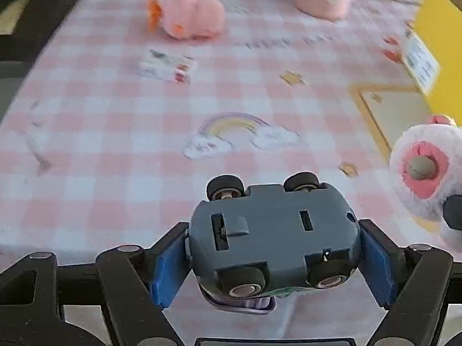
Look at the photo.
Prompt: Along its longest axis, how long is the grey toy car?
Response: Around 53 millimeters.

Prompt: If I'm looking through this camera, how far away is the small pink plush at column 183, row 15?
Response: Around 451 millimeters.

Prompt: Let me know the depth of the pink plush toy at column 439, row 160.
Response: Around 203 millimeters.

Prompt: the depth at the grey toy car?
Response: Around 117 millimeters.

